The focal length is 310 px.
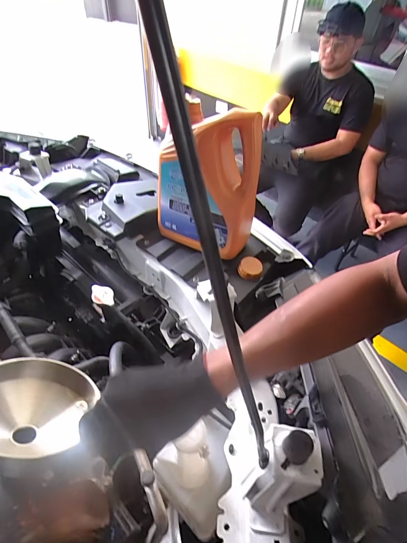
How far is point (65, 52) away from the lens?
82.2 cm

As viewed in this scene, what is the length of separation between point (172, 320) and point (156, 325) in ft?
0.180

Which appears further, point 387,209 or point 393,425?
point 387,209

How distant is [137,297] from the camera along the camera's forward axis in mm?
742

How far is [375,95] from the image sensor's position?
1452 millimetres

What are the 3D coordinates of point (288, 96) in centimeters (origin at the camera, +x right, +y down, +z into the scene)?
(42.0, -86.0, 154.7)

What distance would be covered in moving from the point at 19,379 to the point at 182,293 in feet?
1.051

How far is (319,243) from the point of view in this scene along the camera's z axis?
1.573m

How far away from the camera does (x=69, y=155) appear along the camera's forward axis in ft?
3.286

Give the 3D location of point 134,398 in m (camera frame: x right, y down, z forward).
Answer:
(-0.069, 0.125, 0.311)

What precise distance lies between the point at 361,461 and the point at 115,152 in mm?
984

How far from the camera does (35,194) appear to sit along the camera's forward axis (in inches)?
30.34

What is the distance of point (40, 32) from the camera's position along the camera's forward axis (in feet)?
2.514

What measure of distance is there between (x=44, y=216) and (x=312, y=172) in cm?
132.3

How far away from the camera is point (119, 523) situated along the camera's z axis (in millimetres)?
504

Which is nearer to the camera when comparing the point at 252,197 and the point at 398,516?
the point at 398,516

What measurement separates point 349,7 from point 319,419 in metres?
1.579

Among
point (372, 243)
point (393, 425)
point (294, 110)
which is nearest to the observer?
point (393, 425)

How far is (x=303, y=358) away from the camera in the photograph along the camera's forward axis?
0.369 metres

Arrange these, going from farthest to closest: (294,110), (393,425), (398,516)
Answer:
(294,110) > (393,425) > (398,516)

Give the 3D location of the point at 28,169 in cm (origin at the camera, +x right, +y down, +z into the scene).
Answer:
(-50.3, -29.4, 90.6)

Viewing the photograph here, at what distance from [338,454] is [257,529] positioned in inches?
5.26

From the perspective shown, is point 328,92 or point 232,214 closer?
point 232,214
